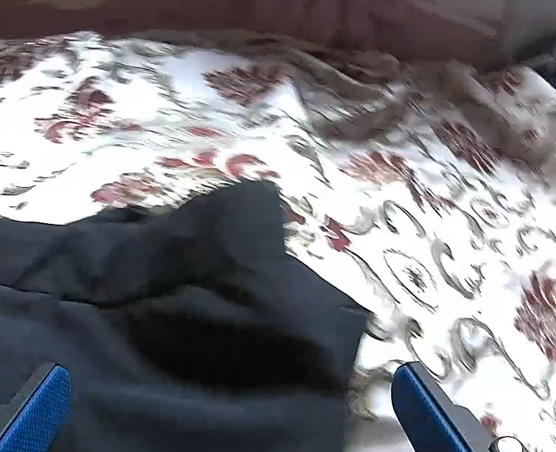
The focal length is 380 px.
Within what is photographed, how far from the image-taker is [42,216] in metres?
0.245

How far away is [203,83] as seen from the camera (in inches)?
21.79

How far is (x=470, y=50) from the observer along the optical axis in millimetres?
837

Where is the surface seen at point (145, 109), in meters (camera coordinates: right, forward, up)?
(-0.175, 0.477, 0.161)

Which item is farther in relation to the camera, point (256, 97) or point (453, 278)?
point (256, 97)

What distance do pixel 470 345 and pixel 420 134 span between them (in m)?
0.414

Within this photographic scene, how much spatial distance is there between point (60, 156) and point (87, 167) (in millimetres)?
78

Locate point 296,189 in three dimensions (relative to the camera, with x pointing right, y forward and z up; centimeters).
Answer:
(1.4, 28.8, 2.8)

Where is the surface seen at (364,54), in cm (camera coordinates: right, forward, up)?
(19.8, 76.1, 37.7)

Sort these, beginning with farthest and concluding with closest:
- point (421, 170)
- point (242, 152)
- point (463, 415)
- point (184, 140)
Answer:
point (421, 170) → point (184, 140) → point (242, 152) → point (463, 415)

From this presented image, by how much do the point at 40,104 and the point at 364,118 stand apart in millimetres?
489

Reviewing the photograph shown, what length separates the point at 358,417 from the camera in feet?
0.602

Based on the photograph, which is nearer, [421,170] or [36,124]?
[36,124]

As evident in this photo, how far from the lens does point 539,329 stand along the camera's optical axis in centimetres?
37.0

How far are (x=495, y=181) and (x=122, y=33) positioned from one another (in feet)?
2.802

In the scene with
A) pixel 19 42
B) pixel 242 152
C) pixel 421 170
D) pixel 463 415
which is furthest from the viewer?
pixel 19 42

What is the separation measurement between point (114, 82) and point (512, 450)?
58.5cm

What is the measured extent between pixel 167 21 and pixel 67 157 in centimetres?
59.1

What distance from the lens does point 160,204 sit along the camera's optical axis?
24.1cm

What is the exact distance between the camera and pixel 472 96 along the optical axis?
708 mm

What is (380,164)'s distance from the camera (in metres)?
0.488

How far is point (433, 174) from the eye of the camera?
535 mm
